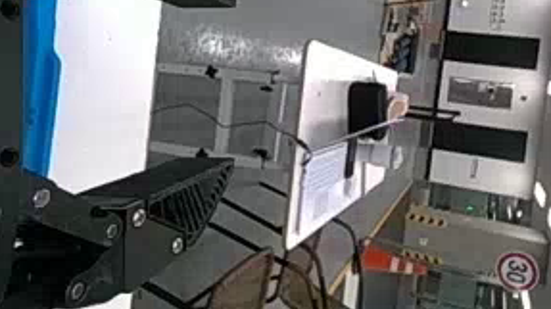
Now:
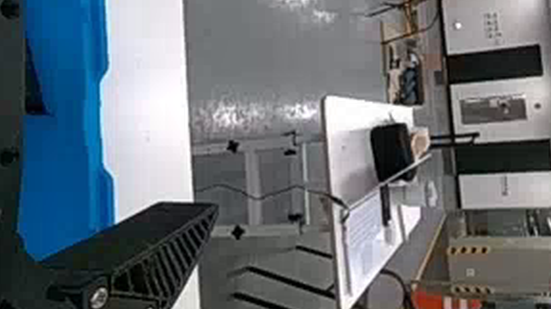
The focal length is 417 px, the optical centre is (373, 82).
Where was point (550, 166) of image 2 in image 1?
[521, 158]
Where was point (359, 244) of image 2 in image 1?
[316, 189]
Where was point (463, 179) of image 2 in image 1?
[436, 153]
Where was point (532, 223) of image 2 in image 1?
[493, 208]
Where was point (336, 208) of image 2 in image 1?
[300, 150]
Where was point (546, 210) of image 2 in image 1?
[508, 198]
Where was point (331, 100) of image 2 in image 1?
[315, 46]
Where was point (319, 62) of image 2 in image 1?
[317, 9]
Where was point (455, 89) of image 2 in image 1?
[448, 65]
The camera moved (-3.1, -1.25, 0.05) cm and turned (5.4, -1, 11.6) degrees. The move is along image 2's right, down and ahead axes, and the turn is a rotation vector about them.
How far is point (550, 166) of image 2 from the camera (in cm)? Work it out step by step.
In image 1: (521, 158)
Lens distortion: small
With the camera's turn undone = (521, 158) rotated by (-5.4, 1, -11.6) degrees = (549, 167)
Disparity in x = 549 - 550 = -1 px, too small to triangulate
Estimated depth ≈ 903.0 cm
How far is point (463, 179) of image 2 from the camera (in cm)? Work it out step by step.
In image 1: (436, 153)
Lens distortion: small
With the camera's turn undone = (436, 153) rotated by (-5.4, 1, -11.6) degrees = (462, 179)
Disparity in x = 462 - 463 = -1 px, too small to triangulate
Estimated depth ≈ 953.4 cm
